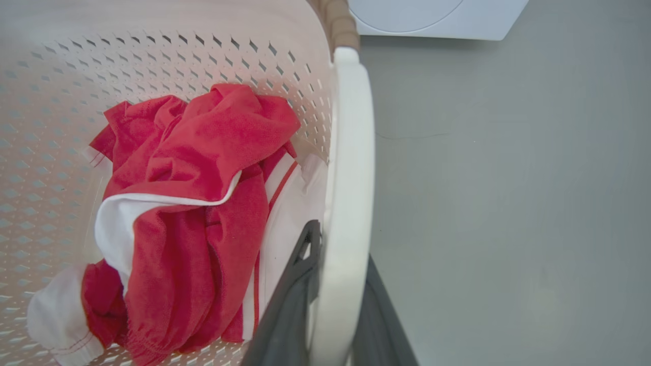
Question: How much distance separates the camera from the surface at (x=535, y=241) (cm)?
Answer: Looks like 21.7 centimeters.

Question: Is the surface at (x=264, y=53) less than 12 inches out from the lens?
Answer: yes

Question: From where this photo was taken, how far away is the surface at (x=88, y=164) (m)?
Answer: 0.221 meters or so.

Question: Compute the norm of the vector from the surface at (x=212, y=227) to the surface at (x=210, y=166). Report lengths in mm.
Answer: Roughly 37 millimeters in a straight line.

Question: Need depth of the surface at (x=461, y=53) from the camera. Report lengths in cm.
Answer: 26.0 centimeters, roughly.

